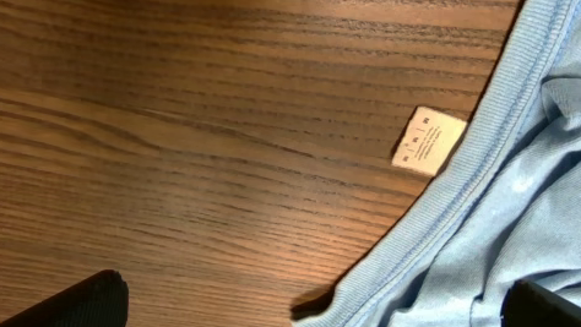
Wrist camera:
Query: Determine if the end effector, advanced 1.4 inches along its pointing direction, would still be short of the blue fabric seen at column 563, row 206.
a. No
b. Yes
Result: b
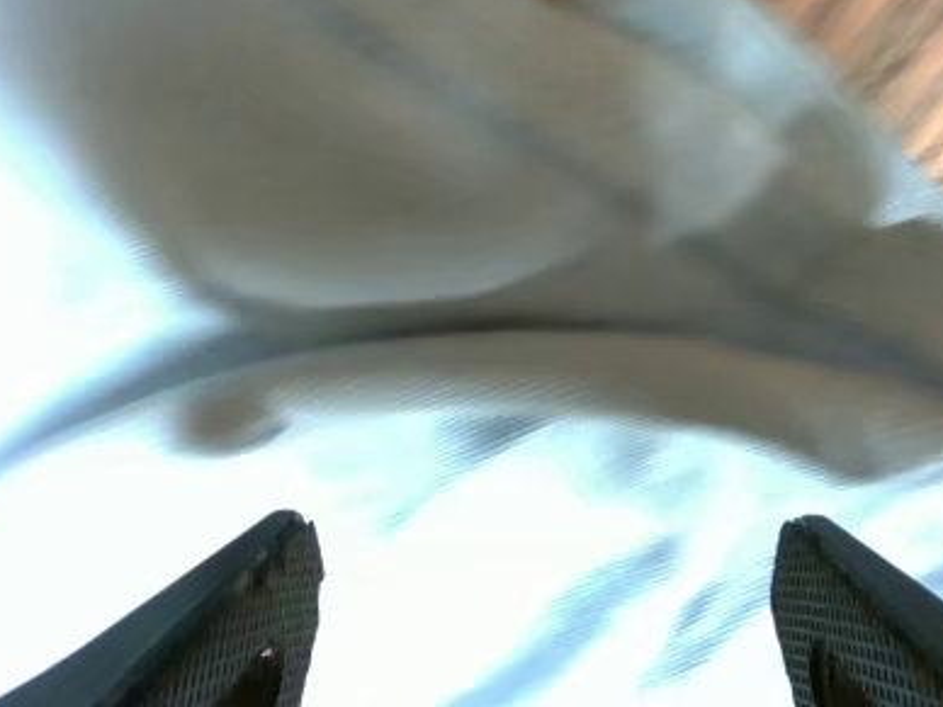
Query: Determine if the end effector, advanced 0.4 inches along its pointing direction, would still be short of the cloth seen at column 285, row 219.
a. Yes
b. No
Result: a
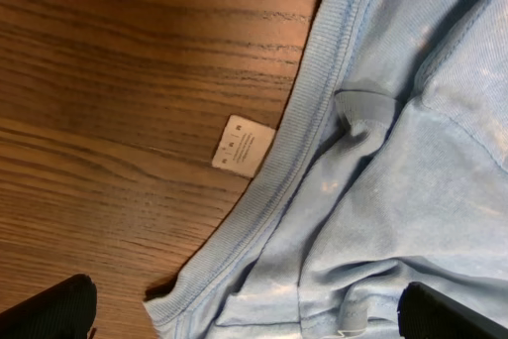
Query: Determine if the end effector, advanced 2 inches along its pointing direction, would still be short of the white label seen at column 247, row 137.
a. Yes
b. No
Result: a
